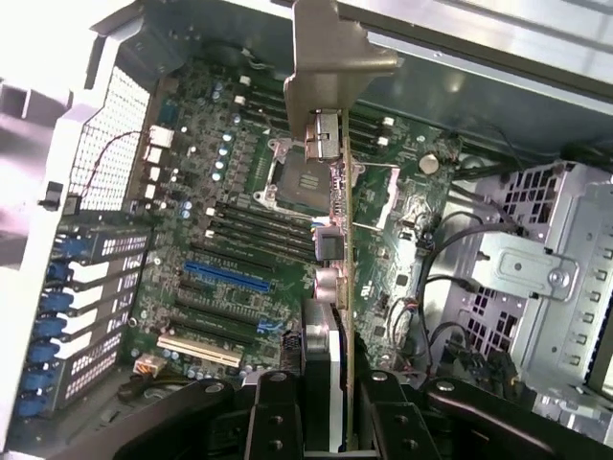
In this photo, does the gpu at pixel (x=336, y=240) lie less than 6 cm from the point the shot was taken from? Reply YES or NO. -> NO
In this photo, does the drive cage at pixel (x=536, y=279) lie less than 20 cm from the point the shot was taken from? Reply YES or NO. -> NO
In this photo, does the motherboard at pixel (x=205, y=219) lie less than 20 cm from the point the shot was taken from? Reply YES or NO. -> NO
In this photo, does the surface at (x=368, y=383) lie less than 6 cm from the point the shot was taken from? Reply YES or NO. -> NO
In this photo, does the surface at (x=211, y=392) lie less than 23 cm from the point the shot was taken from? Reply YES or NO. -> YES
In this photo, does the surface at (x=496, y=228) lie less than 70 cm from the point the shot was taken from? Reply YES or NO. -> YES
